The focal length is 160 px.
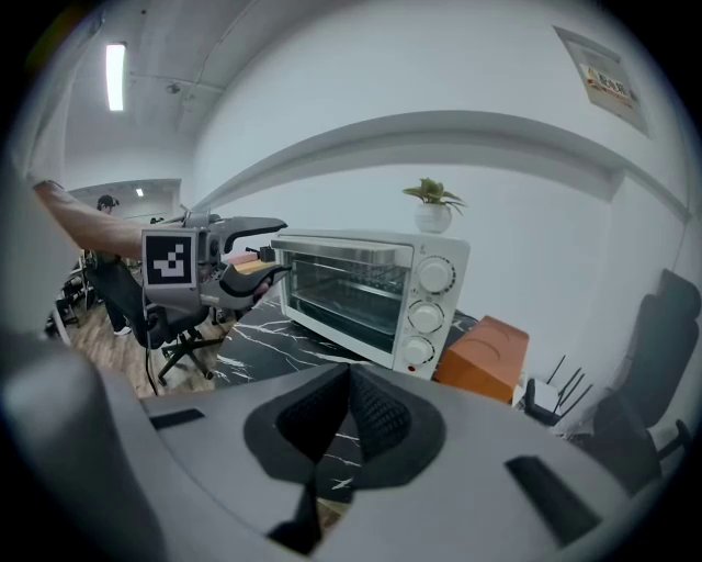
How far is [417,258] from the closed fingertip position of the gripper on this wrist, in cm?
16.7

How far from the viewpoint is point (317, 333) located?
391 mm

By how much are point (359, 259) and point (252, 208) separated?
1589 millimetres

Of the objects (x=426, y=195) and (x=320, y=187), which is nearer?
(x=426, y=195)

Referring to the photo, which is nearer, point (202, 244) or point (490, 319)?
point (202, 244)

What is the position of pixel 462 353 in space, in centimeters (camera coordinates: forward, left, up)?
(25.2, -19.4, -12.8)

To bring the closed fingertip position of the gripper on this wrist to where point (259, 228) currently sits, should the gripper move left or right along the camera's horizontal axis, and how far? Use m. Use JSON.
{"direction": "left", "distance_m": 0.119}

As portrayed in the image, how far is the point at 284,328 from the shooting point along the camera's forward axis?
1.434 ft

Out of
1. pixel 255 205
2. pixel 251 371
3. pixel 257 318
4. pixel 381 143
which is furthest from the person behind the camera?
pixel 255 205

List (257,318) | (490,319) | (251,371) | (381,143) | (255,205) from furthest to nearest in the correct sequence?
(255,205), (381,143), (257,318), (490,319), (251,371)

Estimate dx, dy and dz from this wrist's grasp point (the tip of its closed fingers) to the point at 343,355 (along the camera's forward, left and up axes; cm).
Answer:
(25.0, 1.6, -11.2)

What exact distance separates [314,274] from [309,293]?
0.060m

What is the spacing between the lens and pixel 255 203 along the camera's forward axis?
50.51 inches

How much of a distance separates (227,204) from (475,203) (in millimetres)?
2352

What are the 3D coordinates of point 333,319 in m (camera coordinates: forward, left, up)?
(0.361, 0.045, -0.084)

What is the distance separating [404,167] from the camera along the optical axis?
65.9 centimetres

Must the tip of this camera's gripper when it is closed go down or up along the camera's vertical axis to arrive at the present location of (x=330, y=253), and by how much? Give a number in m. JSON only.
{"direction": "up", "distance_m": 0.098}

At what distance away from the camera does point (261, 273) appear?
204 mm

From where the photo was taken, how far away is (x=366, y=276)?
0.288 metres

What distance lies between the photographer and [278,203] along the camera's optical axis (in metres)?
1.127

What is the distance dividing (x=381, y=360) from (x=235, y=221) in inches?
12.93

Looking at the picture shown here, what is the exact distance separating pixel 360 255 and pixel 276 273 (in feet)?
0.409

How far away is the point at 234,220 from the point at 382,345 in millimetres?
310

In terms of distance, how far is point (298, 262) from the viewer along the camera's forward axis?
0.412m

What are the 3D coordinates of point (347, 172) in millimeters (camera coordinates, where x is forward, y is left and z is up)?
(803, 38, 598)

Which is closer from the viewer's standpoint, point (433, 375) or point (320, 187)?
point (433, 375)

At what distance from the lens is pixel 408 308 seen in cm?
24.1
